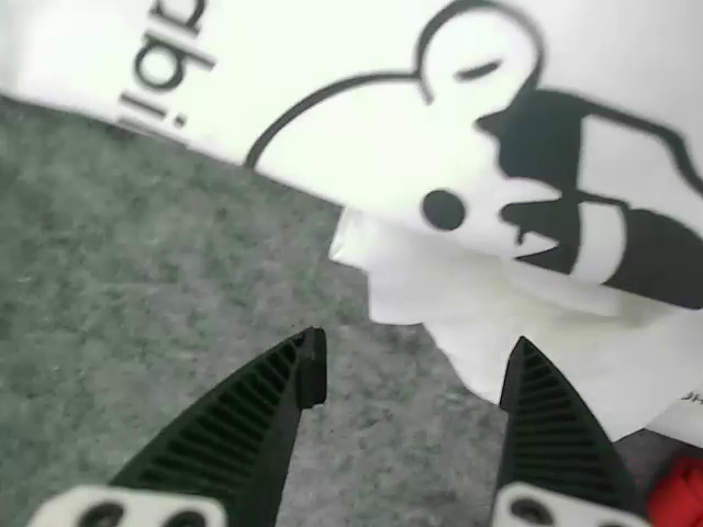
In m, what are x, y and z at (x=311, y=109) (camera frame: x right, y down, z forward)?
(-0.014, -0.043, 0.136)

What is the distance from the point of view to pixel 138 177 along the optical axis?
0.473 ft

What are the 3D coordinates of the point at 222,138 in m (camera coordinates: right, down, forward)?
(-0.039, -0.035, 0.139)

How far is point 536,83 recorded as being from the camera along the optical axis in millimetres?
135

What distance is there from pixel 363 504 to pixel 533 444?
127 millimetres

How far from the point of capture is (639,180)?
5.76 inches

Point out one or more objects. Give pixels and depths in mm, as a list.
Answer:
- white shirt (517, 144): 141 mm

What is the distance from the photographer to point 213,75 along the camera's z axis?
0.435 ft

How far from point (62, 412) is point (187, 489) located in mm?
127

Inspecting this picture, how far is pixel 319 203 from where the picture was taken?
148 millimetres

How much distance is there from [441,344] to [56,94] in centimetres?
13.6

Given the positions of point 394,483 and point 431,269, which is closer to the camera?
point 431,269

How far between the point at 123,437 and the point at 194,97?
125mm

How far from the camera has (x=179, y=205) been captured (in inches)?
5.82

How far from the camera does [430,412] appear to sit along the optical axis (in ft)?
0.59

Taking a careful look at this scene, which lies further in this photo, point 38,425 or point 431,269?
point 38,425

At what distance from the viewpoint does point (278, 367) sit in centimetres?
11.7
